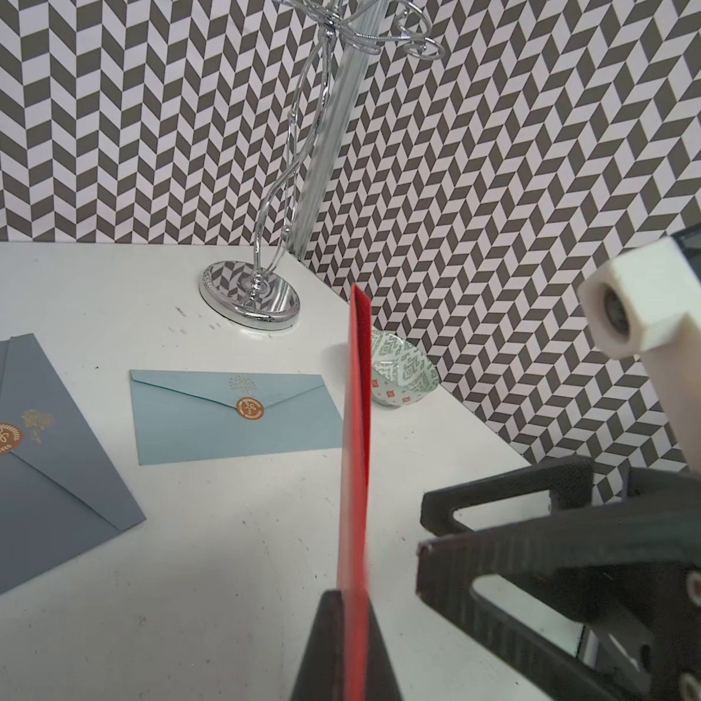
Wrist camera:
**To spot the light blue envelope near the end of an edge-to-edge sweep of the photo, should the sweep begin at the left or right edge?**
right

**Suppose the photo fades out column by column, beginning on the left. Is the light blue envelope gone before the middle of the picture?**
yes

